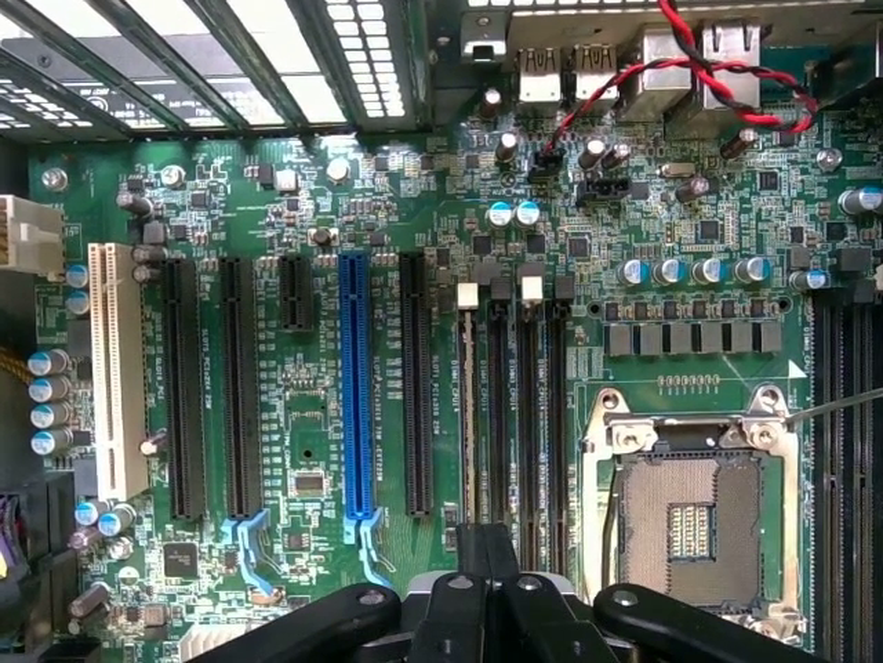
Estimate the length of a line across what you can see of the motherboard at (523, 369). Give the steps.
Real size ~ 26.9 cm
Endpoints: (46, 379), (815, 363)
Size in the image = sqrt((815 - 46)**2 + (379 - 363)**2) = 769 px
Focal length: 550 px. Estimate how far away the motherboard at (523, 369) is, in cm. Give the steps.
Depth = focal length * real size / size in the image = 550 * 26.9 / 769 = 19.2 cm
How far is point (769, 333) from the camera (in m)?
0.184
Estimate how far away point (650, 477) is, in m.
0.190
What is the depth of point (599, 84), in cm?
17.3
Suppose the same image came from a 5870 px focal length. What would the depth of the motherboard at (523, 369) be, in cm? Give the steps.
Depth = focal length * real size / size in the image = 5870 * 26.9 / 769 = 205.3 cm
